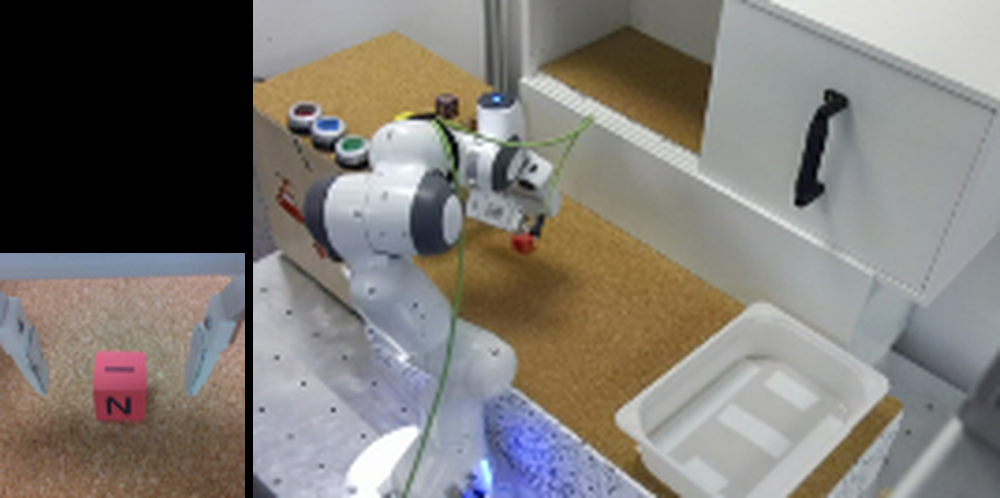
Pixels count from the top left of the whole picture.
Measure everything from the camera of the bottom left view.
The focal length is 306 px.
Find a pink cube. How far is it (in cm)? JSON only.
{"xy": [123, 385], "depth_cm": 18.1}
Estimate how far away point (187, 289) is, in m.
0.301
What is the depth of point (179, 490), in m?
0.182
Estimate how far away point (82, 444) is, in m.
0.200
